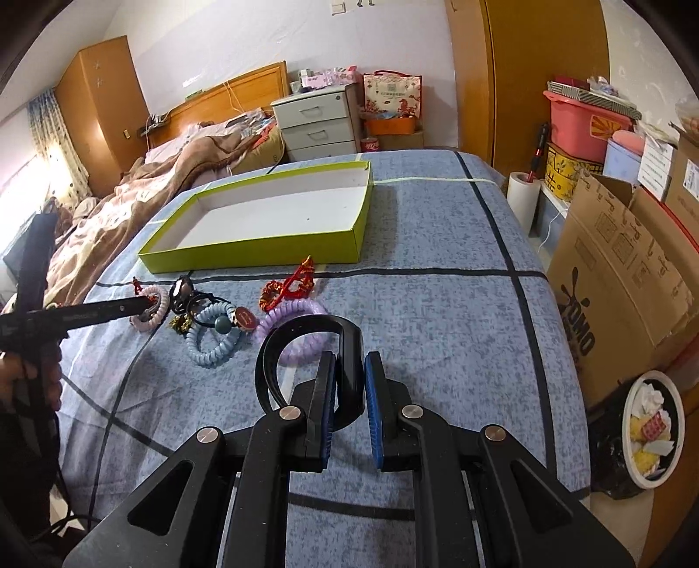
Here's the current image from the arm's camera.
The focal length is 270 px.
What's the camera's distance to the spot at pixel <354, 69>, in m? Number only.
1.191

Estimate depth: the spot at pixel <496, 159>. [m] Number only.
0.841

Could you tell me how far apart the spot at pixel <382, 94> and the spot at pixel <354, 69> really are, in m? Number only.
0.248

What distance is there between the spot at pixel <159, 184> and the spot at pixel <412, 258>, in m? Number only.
1.283

